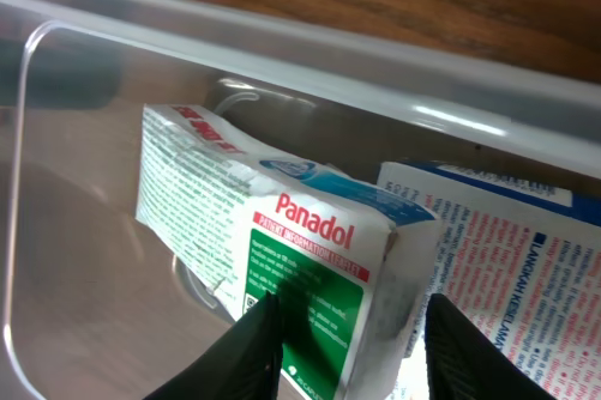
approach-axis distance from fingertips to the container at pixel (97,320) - 0.095 metres.
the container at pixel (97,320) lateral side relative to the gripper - Left.
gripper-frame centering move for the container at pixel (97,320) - 0.147 metres to the left; 0.092 metres down.
